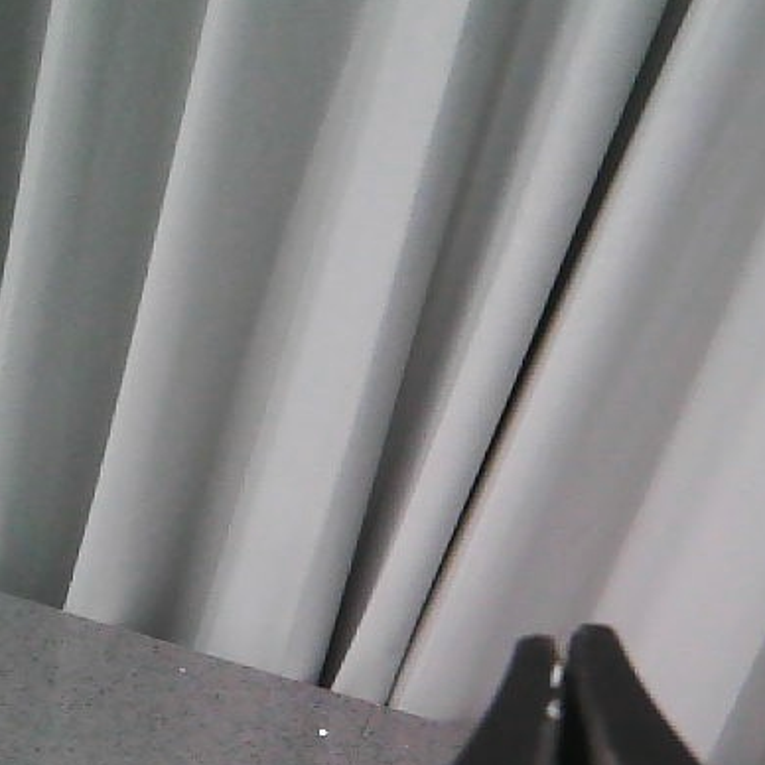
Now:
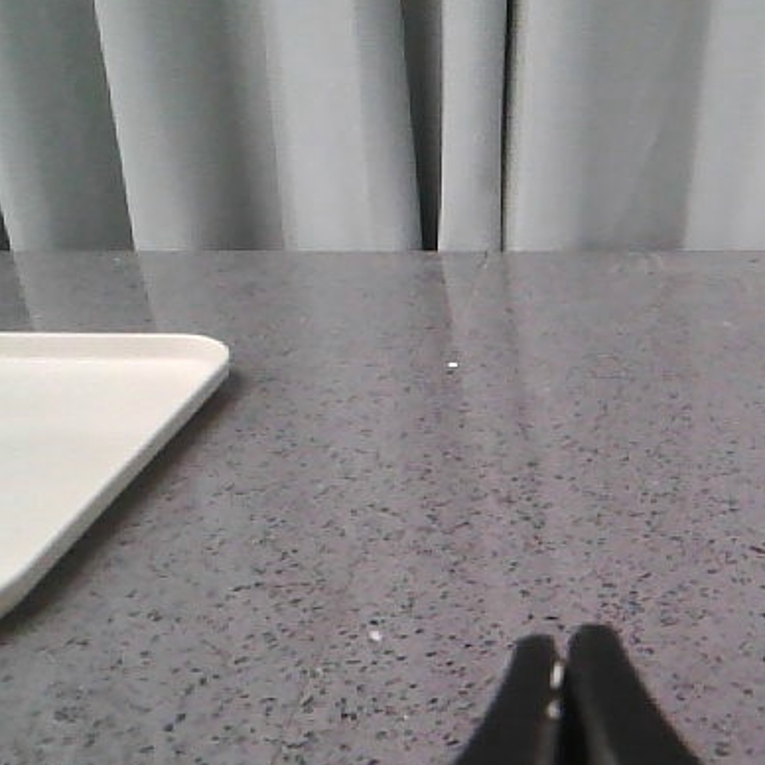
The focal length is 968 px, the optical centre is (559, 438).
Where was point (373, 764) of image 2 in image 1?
out of view
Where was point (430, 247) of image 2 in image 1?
[325, 684]
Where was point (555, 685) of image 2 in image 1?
on the gripper
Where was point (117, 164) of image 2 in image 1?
[76, 515]
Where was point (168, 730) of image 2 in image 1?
out of view
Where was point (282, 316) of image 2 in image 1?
out of view
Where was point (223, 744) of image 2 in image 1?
out of view
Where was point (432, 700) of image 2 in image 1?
out of view
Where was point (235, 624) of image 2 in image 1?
out of view
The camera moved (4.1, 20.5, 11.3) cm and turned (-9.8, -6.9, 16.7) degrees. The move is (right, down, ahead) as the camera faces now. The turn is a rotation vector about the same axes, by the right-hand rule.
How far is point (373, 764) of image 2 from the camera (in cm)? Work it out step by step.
In image 1: out of view, so can't triangulate
Depth by eye ≈ 22.1 cm
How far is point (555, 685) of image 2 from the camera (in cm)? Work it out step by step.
In image 1: it moves with the camera, so can't triangulate
Depth by eye ≈ 9.7 cm
